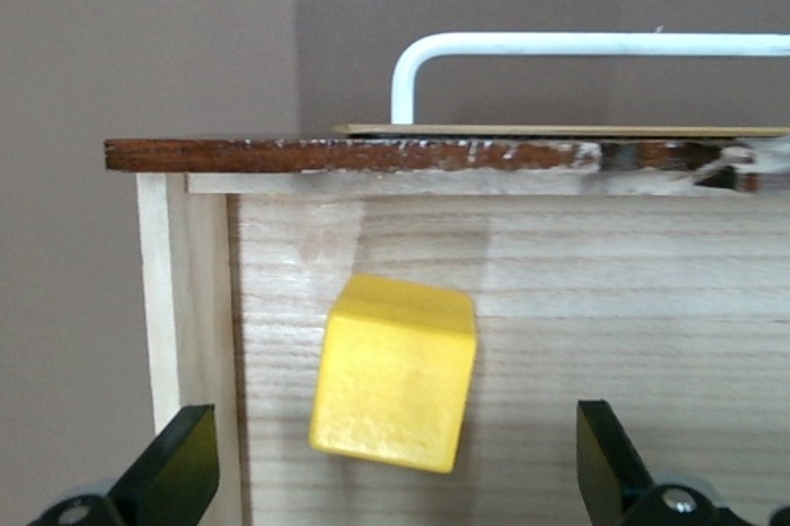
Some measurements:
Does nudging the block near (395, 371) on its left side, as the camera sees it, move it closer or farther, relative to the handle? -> closer
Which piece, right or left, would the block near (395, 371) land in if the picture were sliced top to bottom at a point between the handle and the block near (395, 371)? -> left
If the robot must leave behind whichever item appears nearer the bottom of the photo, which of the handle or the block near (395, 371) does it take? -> the handle
